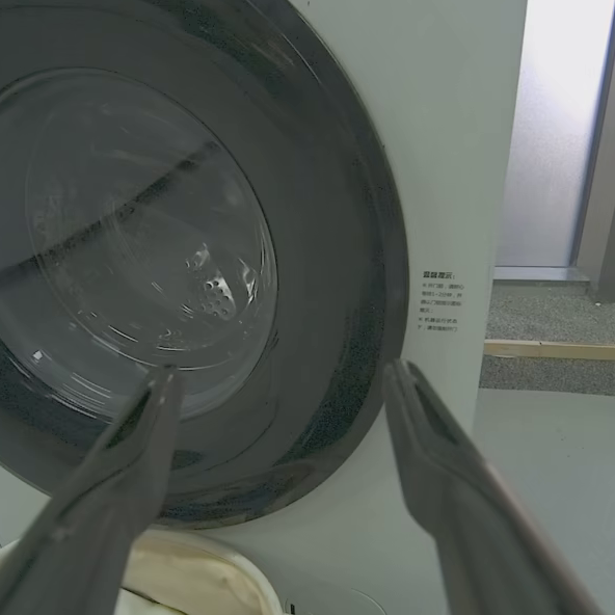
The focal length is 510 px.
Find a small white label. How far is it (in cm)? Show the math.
Location: (438, 288)
Endpoints: (440, 271), (440, 333)
Span in the image = 333 - 271 = 62 px
True span ≈ 4.8 cm
Distance from the camera = focal length × true span / span in the image = 510 × 4.8 / 62 = 39.5 cm
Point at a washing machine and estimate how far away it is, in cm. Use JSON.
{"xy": [157, 132], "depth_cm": 38.7}
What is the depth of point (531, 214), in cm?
126.7
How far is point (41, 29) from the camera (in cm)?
33.5
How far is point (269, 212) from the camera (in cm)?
36.0
